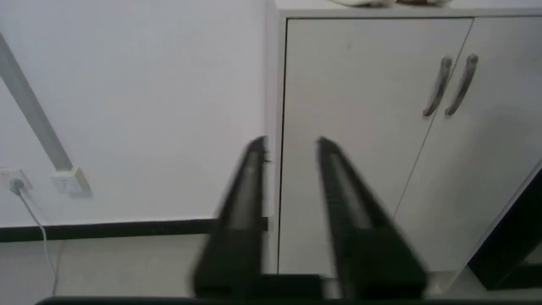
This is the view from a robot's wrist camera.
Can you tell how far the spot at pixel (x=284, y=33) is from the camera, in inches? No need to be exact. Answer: 14 inches
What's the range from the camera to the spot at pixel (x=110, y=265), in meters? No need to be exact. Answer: 0.94 meters
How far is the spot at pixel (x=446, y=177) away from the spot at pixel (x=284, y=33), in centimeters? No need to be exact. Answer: 46 centimeters
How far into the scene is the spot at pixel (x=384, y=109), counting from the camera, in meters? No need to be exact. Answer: 0.46 meters
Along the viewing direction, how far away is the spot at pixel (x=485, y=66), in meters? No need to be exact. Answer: 0.43 meters
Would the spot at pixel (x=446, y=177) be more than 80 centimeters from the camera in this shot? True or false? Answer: false
